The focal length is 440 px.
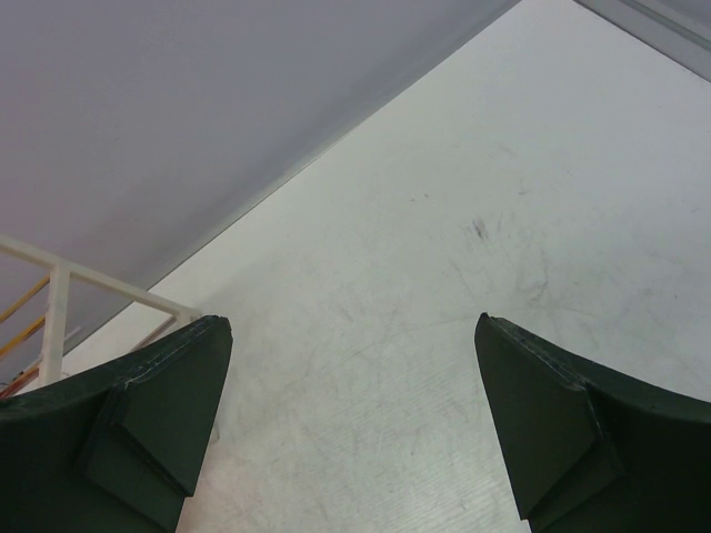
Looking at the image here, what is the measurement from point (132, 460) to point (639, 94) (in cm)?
48.9

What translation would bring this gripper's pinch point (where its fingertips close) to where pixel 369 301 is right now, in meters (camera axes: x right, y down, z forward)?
(0.020, 0.020, 0.322)

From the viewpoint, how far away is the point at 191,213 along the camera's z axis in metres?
0.66

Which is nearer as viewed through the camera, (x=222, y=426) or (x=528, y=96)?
(x=528, y=96)

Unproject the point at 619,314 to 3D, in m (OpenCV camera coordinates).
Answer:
(0.209, 0.039, 0.341)

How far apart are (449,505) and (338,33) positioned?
522 millimetres

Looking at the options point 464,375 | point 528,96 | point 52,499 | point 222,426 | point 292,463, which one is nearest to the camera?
point 52,499

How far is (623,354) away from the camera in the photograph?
328 mm

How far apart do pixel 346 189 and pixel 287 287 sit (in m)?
0.14

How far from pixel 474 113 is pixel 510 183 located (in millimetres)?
112

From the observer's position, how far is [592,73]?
44.1cm

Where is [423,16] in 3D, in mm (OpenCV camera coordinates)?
(90, -317, 553)

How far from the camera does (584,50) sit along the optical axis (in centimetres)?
45.8

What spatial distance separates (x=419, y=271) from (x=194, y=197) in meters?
0.37

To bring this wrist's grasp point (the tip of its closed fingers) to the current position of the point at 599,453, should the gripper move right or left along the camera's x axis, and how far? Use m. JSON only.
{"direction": "right", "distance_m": 0.046}

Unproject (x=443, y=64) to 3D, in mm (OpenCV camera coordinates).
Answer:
(116, -257, 559)

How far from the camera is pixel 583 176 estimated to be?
403 millimetres

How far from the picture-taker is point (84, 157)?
0.54 meters

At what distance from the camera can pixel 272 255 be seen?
58.2 cm

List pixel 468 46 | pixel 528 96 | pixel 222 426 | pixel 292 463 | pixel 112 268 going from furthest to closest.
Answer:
pixel 112 268
pixel 468 46
pixel 222 426
pixel 528 96
pixel 292 463

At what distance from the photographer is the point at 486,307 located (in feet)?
1.32

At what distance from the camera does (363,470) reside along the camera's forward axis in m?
0.40

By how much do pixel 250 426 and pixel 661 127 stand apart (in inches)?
19.78

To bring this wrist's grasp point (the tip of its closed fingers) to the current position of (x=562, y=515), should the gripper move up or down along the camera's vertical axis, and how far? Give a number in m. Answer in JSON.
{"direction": "down", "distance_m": 0.033}

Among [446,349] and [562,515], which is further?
[446,349]

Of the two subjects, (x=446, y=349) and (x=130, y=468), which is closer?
(x=130, y=468)

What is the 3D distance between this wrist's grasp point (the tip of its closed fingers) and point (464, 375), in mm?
269
